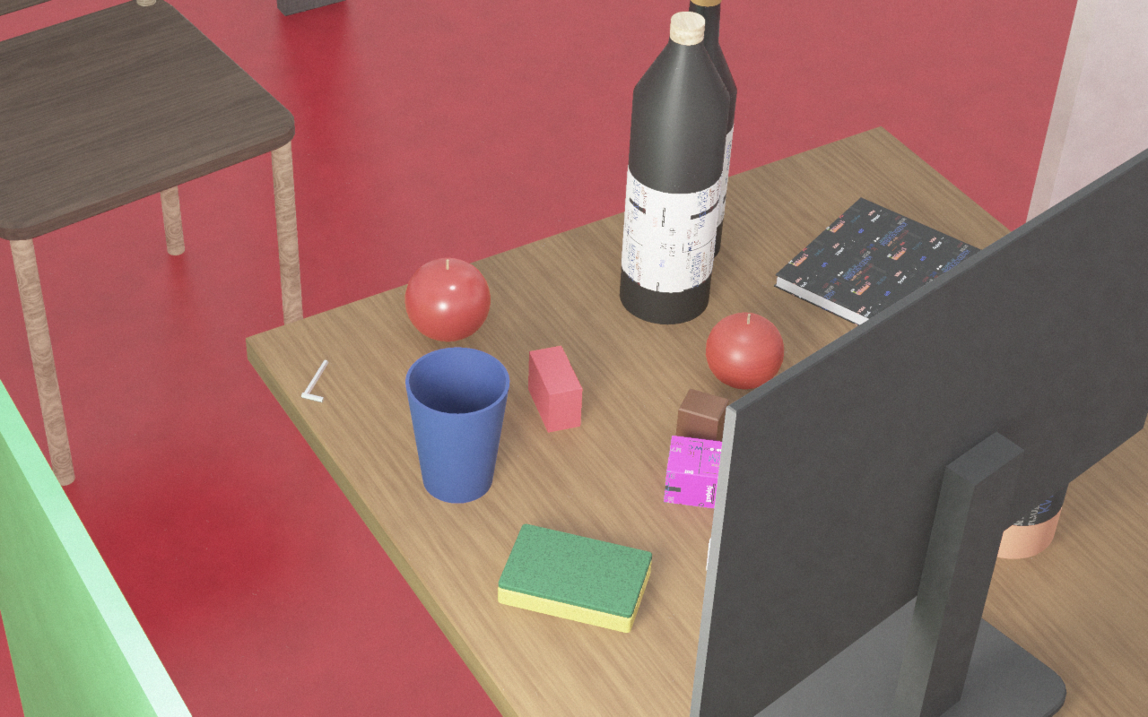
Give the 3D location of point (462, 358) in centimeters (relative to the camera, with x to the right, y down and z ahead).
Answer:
(-9.6, 0.0, 168.6)

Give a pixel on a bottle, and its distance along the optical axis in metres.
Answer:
(674, 179), 1.784 metres

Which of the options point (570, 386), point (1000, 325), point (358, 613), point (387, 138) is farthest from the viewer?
point (387, 138)

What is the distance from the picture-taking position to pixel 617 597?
62.71 inches

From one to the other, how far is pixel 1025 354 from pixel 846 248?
2.075 ft

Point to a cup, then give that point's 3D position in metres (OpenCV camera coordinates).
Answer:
(463, 437), at (-0.092, 0.066, 1.638)

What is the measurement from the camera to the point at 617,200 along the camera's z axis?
10.932 ft

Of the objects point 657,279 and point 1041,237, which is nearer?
point 1041,237

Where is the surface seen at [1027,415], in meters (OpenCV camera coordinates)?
(0.325, 0.041, 1.409)

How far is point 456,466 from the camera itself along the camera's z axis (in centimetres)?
166.5

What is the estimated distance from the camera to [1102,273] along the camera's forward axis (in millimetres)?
1371

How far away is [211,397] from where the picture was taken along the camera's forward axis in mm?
2919

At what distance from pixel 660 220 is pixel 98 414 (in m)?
1.335

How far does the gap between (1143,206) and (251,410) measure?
1.778 metres

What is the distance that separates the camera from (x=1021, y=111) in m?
3.586

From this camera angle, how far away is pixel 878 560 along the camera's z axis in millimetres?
1360

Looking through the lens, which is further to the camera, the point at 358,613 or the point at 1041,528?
the point at 358,613

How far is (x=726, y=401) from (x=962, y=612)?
36.2 centimetres

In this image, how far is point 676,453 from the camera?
1.704 metres
